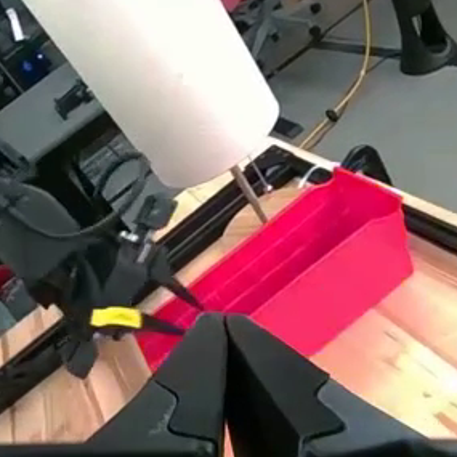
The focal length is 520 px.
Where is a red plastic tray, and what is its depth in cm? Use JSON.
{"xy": [321, 263], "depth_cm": 47.0}
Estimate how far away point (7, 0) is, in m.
1.307
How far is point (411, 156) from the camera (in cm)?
208.0
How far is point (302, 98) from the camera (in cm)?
293.0
